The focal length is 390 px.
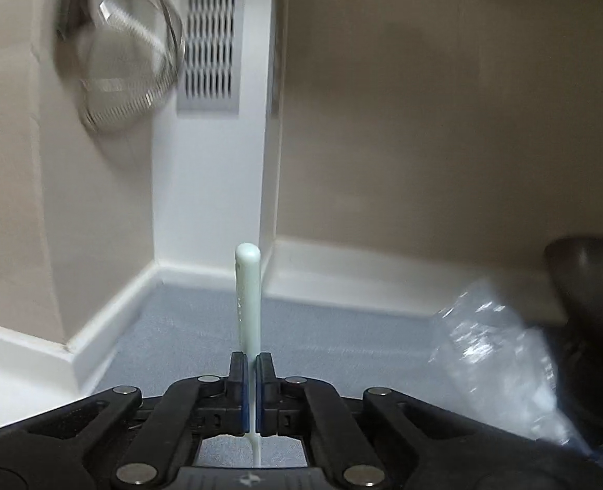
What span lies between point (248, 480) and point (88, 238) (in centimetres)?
34.6

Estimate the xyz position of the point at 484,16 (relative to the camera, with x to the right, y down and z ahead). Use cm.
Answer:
(30.5, -36.7, 49.3)

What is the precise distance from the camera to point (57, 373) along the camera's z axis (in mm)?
301

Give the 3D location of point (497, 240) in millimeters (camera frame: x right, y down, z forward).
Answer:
(341, -12, 610)

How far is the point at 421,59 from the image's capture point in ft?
1.727

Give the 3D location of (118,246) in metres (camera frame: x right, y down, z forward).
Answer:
(-0.203, 0.000, 0.397)

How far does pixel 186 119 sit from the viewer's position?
1.441ft

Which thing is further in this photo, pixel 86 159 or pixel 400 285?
pixel 400 285

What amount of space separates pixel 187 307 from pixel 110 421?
1.317 ft

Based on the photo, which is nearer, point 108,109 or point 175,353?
point 108,109

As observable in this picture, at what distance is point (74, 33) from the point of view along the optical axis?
23.9 cm

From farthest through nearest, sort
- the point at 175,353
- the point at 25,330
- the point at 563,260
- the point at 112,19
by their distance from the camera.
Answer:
1. the point at 563,260
2. the point at 175,353
3. the point at 25,330
4. the point at 112,19

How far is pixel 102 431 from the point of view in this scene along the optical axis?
66 mm

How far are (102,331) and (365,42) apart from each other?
1.736 feet

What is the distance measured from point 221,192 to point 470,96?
413 millimetres

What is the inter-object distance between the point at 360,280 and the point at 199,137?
34.5cm

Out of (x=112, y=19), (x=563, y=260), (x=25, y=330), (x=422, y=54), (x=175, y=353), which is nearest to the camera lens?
(x=112, y=19)

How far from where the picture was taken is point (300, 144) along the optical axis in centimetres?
58.4

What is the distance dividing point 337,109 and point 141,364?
445 mm

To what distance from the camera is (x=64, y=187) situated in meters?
0.288

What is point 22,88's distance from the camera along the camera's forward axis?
22.1 cm

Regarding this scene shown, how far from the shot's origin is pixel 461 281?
0.622m

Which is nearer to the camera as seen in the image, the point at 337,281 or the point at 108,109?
the point at 108,109
